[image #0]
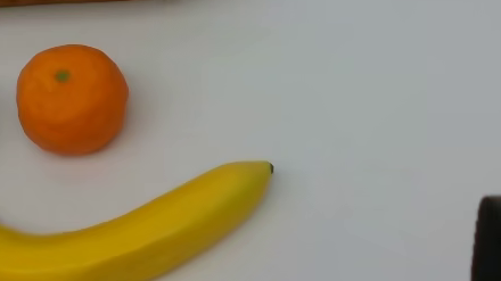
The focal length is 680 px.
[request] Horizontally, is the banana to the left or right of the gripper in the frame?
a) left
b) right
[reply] a
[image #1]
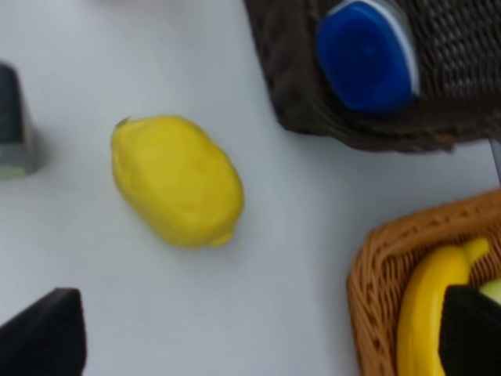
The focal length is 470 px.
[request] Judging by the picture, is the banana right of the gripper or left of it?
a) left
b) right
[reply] b
